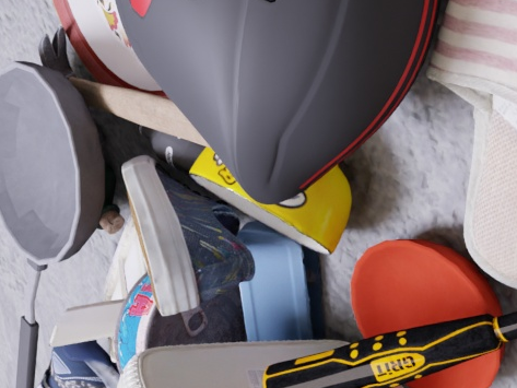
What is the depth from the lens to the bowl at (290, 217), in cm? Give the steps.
Edge pixels: (203, 149), (346, 226)
Physical size parallel to the image plane ≈ 11.6 cm
Size in pixels = √((346 - 203)² + (226 - 149)²) = 162 px
Focal length ≈ 1000 px
Depth = focal length · physical size / size in pixels = 1000 · 11.6 / 162 = 71.6 cm
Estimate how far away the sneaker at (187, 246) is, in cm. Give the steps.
Edge pixels: (126, 162), (212, 298)
Physical size parallel to the image plane ≈ 12.7 cm
Size in pixels = √((212 - 126)² + (298 - 162)²) = 161 px
Depth = focal length · physical size / size in pixels = 1000 · 12.7 / 161 = 78.9 cm
